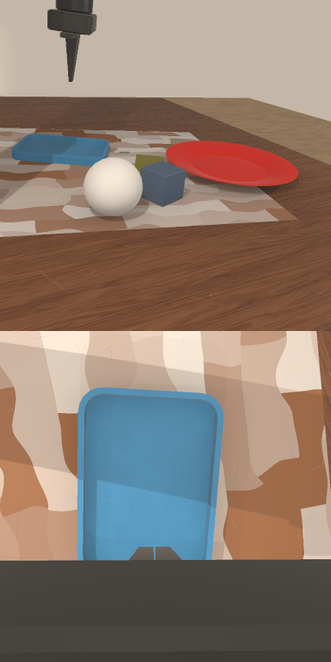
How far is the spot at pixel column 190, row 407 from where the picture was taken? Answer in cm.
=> 24.7 cm
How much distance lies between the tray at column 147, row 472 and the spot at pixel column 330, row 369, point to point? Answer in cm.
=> 16.1 cm
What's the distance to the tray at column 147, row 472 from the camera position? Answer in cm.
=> 25.2 cm
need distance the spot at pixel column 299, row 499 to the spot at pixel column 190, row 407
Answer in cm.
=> 11.7 cm
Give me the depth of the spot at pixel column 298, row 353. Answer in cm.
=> 25.2 cm
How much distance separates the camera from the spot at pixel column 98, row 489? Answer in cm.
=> 25.1 cm
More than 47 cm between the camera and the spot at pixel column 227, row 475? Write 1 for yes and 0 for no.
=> 0
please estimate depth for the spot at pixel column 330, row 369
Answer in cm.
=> 25.7 cm
